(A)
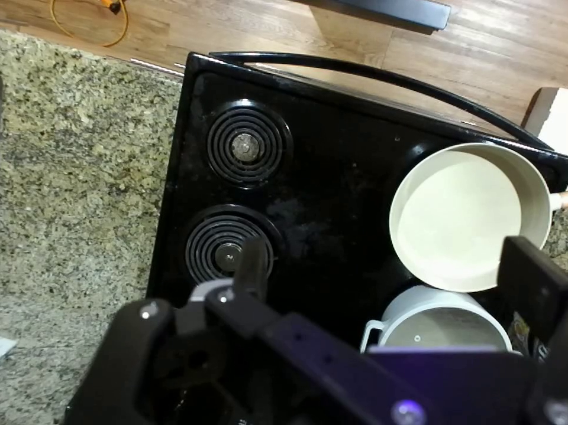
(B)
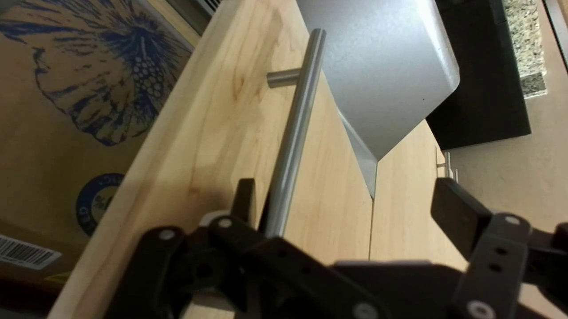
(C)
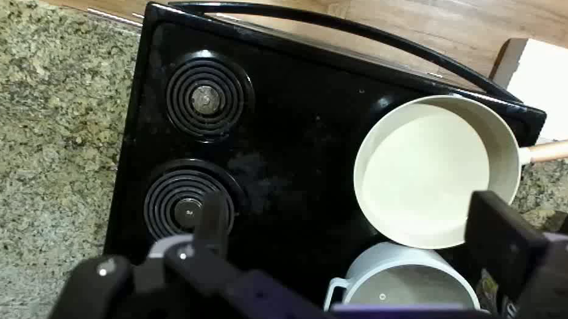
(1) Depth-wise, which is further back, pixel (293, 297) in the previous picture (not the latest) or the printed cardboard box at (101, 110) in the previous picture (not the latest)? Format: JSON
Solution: {"estimate": "printed cardboard box at (101, 110) in the previous picture (not the latest)"}
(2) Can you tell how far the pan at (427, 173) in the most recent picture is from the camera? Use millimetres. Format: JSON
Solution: {"estimate_mm": 833}
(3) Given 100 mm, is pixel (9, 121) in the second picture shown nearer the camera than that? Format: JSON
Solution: {"estimate": false}
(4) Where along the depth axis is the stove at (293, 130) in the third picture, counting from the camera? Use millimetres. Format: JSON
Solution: {"estimate_mm": 831}
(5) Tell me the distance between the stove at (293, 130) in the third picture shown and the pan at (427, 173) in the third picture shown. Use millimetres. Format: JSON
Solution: {"estimate_mm": 258}
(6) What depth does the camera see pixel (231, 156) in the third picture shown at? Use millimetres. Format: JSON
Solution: {"estimate_mm": 849}
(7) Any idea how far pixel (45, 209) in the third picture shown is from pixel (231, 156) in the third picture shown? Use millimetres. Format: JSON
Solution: {"estimate_mm": 429}
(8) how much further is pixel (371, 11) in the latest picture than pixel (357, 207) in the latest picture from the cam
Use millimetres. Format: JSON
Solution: {"estimate_mm": 736}
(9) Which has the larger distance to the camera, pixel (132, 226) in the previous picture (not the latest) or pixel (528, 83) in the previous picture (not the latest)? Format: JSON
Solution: {"estimate": "pixel (528, 83) in the previous picture (not the latest)"}
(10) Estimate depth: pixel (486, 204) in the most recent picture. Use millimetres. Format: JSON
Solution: {"estimate_mm": 150}
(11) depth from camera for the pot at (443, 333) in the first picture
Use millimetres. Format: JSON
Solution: {"estimate_mm": 803}
